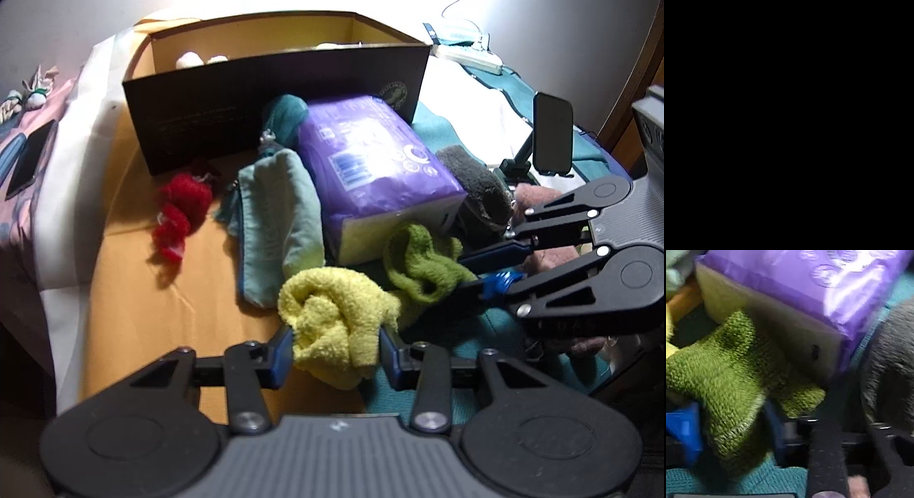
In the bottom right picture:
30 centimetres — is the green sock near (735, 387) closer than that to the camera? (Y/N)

Y

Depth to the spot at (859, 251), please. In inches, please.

6.4

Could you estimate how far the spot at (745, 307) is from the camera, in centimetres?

17.2

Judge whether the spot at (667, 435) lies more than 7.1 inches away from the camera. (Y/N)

N

